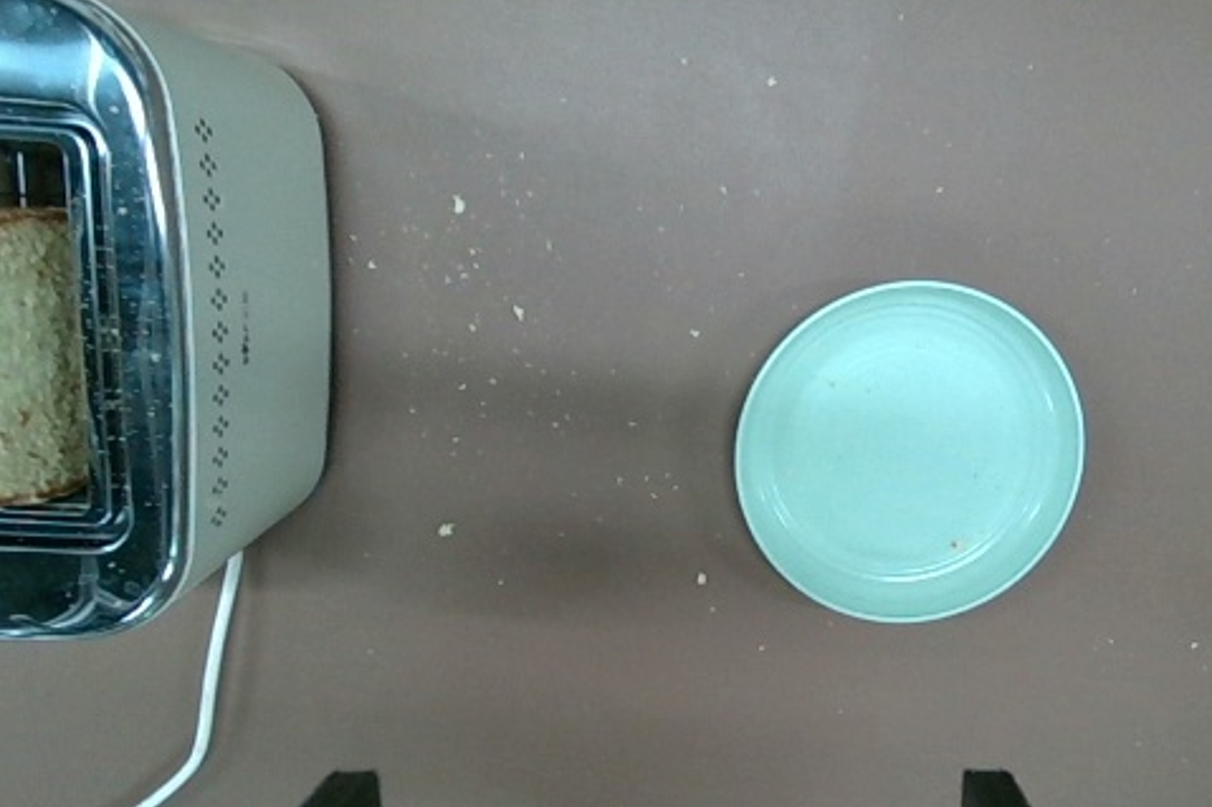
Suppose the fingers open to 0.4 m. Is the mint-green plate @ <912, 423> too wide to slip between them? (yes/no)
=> No.
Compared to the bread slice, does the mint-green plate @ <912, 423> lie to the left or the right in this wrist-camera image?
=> right
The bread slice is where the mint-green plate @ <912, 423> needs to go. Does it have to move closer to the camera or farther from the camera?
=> closer
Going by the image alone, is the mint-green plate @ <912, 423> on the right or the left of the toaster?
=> right
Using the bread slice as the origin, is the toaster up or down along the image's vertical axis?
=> up
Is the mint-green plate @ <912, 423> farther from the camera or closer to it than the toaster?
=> farther
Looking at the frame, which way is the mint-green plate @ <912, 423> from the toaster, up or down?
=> down
